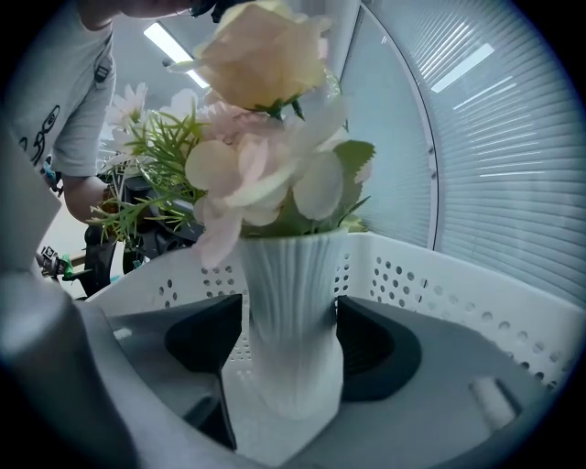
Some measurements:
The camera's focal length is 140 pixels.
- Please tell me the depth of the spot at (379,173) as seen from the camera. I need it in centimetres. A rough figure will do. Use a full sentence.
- The spot at (379,173) lies at roughly 77 cm from the camera.
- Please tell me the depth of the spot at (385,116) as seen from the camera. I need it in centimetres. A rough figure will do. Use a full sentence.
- The spot at (385,116) lies at roughly 58 cm from the camera.
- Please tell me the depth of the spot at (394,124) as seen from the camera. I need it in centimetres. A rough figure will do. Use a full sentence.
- The spot at (394,124) lies at roughly 52 cm from the camera.
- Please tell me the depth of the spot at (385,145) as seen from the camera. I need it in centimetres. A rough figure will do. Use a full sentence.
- The spot at (385,145) lies at roughly 65 cm from the camera.
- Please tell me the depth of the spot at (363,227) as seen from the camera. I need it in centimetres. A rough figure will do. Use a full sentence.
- The spot at (363,227) lies at roughly 98 cm from the camera.
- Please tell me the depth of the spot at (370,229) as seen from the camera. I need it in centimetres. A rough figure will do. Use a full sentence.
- The spot at (370,229) lies at roughly 96 cm from the camera.
